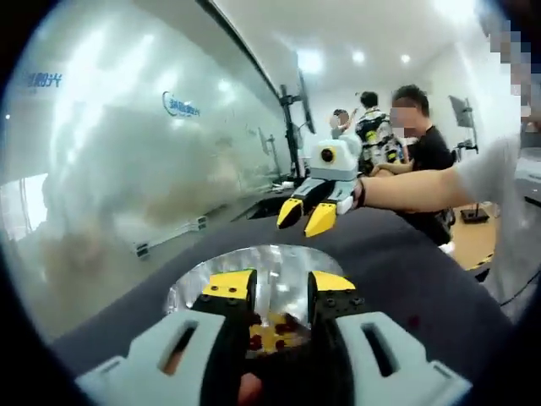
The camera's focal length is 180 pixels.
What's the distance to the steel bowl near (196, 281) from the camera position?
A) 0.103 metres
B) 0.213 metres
B
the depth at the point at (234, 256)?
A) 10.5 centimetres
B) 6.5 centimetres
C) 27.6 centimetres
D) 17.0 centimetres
C
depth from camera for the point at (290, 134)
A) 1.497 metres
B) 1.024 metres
B
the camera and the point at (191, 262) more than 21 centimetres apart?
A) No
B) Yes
B
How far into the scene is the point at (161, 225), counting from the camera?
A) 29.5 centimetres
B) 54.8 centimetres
B
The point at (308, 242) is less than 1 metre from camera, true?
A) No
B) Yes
B
